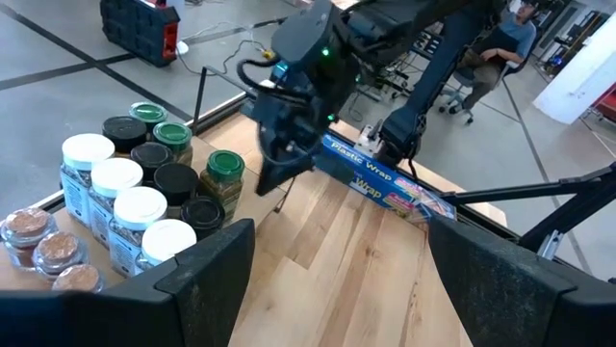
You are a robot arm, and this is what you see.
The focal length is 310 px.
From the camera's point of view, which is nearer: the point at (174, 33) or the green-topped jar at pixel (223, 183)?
The green-topped jar at pixel (223, 183).
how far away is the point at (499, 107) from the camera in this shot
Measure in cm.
Around 475.5 cm.
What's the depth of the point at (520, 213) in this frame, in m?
Around 2.526 m.
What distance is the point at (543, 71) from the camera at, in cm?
Around 520.9 cm.
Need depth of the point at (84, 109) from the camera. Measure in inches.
Around 69.9 in.
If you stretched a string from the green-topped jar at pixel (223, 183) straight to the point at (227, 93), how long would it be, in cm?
Around 228.8 cm.
